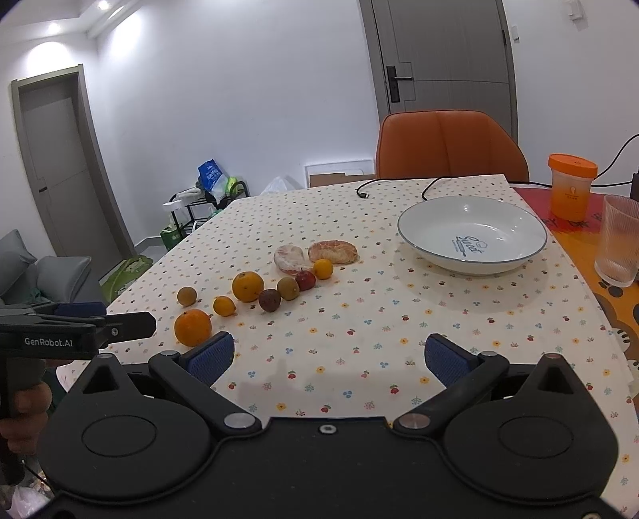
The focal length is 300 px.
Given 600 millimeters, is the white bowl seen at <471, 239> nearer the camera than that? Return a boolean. true
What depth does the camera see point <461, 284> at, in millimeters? Estimated at 319 millimeters.
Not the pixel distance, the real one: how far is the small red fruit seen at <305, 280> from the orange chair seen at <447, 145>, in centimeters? 67 centimeters or so.
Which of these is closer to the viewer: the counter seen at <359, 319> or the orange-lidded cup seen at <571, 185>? That's the counter.
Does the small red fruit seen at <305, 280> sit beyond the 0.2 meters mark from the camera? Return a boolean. true
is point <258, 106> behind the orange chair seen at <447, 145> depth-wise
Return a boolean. true
